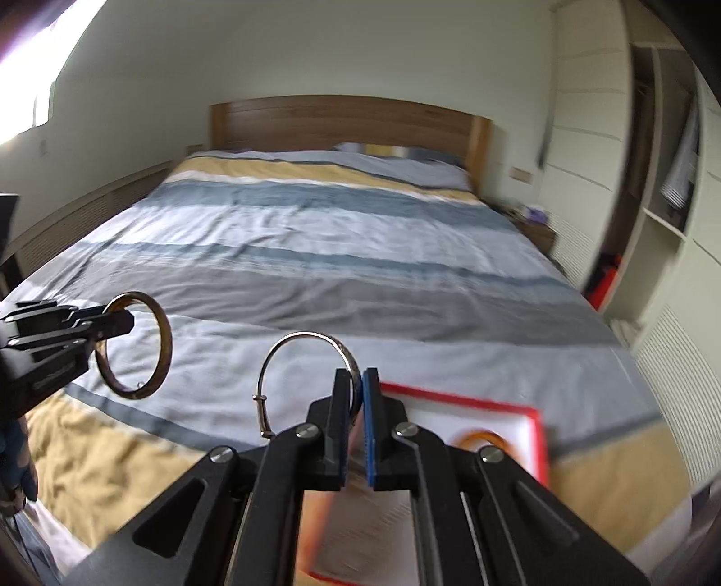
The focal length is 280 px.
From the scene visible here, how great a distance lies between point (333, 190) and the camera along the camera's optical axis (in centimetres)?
105.5

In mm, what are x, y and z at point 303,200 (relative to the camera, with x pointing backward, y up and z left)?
(-921, 365, 187)

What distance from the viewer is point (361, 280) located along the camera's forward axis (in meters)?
0.514

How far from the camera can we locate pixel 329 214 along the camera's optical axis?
82.4 centimetres

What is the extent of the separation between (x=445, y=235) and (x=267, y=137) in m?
1.416

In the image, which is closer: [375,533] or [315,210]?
[375,533]

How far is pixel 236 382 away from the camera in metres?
0.302

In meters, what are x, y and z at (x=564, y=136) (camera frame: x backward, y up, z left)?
(-1.167, 1.092, -1.361)

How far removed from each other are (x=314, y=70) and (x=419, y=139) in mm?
823

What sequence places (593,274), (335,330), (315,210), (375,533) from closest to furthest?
(375,533) < (335,330) < (315,210) < (593,274)

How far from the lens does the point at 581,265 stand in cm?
116.3

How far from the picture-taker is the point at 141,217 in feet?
2.473

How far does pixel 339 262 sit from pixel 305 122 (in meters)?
1.395

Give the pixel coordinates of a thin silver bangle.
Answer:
[298,338]

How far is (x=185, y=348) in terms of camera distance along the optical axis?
33.2 cm

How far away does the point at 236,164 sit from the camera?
4.055 feet

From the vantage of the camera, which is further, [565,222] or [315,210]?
[565,222]

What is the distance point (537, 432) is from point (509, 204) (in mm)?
1918
